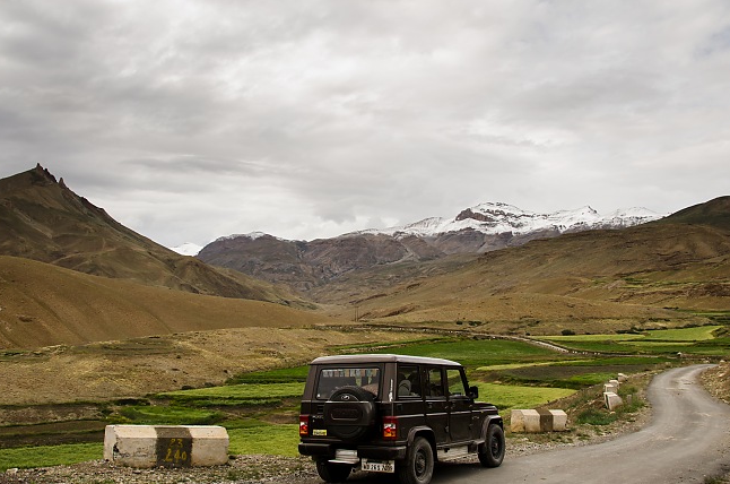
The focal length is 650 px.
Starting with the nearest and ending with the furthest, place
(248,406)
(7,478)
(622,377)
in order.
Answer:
1. (7,478)
2. (248,406)
3. (622,377)

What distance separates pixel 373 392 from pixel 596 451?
10.5 metres

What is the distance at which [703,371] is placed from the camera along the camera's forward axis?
5601 centimetres

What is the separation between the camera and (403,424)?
14.6m

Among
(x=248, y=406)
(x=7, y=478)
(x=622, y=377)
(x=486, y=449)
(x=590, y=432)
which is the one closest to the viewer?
(x=7, y=478)

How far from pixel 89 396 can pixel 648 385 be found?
40222 millimetres

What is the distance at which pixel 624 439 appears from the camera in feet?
81.0

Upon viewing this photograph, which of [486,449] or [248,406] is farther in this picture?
[248,406]

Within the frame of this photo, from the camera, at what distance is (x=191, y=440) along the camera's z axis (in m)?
16.4

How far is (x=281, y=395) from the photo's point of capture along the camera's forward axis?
151 ft

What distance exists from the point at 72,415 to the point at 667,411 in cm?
3340

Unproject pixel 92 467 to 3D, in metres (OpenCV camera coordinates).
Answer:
(-6.70, 5.54, 15.71)

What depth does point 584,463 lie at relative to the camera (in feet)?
62.1

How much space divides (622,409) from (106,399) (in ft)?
111

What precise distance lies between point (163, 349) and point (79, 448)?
4444cm

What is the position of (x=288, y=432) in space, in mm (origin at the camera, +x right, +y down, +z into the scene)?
(-3423, 8551, 28930)

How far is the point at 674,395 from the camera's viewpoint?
40336 mm

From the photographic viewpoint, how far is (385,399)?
14.5 meters

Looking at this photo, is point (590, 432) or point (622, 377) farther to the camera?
point (622, 377)

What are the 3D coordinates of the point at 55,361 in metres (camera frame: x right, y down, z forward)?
(-28.59, 11.06, 59.39)

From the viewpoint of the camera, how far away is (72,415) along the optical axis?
3847 cm

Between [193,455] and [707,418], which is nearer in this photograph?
[193,455]

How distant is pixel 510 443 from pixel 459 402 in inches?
284
